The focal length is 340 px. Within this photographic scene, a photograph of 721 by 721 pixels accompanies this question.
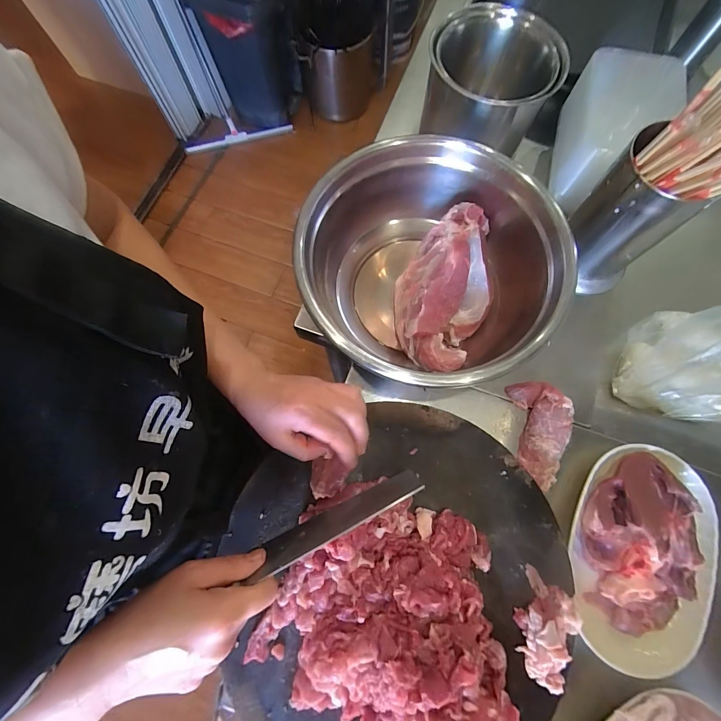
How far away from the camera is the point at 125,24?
40.30 inches

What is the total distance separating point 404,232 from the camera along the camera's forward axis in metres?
0.475

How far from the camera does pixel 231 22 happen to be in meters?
0.933

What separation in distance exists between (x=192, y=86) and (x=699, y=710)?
1835 millimetres

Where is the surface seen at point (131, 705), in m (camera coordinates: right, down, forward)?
(-0.665, 1.001, 0.993)

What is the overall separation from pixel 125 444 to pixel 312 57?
1594mm

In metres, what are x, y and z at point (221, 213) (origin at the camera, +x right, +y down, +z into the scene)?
(-0.538, -0.572, 1.307)

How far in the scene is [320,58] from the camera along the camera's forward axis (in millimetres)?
1241

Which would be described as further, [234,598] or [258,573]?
[258,573]

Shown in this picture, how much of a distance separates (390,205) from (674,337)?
1.308 ft

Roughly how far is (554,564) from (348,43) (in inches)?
63.65

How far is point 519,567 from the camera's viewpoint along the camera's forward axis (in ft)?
1.106

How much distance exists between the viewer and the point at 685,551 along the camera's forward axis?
1.132 ft

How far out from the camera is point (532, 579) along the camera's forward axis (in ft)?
1.092

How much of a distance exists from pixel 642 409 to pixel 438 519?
1.122ft

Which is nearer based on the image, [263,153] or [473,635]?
[473,635]

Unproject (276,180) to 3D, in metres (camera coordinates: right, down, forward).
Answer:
(-0.329, -0.707, 1.318)

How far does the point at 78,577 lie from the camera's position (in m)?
0.168

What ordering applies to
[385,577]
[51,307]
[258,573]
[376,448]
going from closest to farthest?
[51,307] < [258,573] < [385,577] < [376,448]

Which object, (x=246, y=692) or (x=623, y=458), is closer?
(x=246, y=692)

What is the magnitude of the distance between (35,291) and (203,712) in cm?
137.5

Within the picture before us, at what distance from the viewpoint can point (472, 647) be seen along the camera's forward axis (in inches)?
11.40

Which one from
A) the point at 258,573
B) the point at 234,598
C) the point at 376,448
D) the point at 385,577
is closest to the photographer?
the point at 234,598
